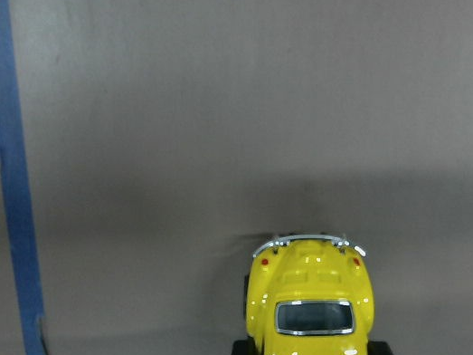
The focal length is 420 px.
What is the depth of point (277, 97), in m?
0.159
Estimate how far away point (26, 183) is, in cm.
16.0
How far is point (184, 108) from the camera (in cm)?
15.8
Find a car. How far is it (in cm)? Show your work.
Position in the image: (308, 300)
Edges: (248, 333), (368, 333)
Size in the image = 368 - 248 = 120 px
Real size ≈ 4.2 cm
Depth = focal length × real size / size in the image = 420 × 4.2 / 120 = 14.7 cm
